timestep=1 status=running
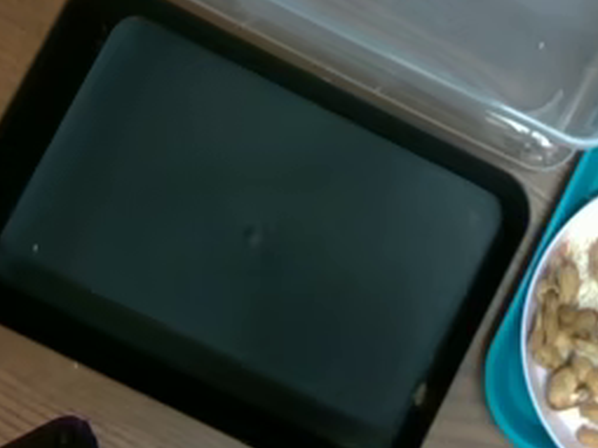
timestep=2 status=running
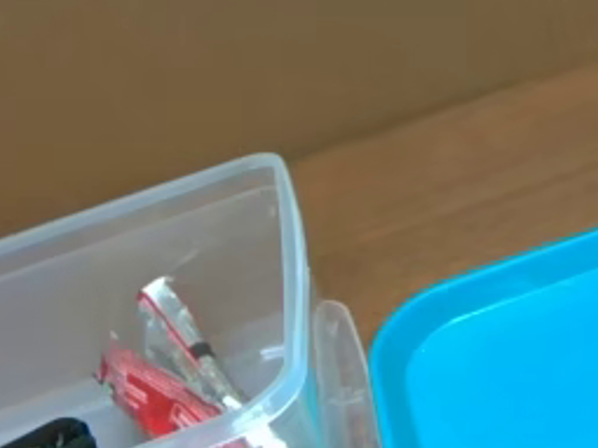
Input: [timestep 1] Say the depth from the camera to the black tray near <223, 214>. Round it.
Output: About 45 centimetres
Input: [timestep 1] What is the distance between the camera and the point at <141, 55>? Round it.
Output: About 46 centimetres
